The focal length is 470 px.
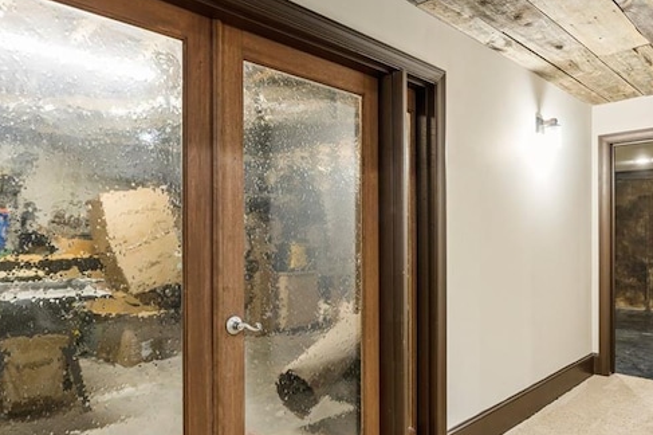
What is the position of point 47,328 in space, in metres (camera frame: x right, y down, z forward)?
(-0.82, 0.32, 1.35)

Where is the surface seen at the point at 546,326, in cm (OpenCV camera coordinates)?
(163, 81, 346)

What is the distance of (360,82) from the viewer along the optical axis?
2.29 metres

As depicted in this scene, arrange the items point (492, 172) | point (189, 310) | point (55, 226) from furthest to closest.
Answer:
point (492, 172) > point (189, 310) > point (55, 226)

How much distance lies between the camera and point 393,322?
226cm

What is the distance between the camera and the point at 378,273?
232 cm

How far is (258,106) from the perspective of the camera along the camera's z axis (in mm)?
1875

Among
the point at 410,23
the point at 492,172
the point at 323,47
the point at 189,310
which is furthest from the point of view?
the point at 492,172

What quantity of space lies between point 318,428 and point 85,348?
42.8 inches

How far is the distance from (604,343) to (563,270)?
100 cm

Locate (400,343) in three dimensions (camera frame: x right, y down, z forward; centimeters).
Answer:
(36, 61, 224)

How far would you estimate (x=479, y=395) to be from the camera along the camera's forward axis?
2728 mm

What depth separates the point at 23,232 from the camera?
1315mm

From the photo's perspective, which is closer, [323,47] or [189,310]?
[189,310]

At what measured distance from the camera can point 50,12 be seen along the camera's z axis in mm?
1395

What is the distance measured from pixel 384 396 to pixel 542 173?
2.12 meters

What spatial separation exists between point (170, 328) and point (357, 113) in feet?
4.31

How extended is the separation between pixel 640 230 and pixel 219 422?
915cm

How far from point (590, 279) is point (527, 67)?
6.78ft

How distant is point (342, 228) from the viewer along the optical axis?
2.20m

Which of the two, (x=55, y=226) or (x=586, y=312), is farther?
(x=586, y=312)

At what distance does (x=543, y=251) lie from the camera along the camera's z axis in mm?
3450
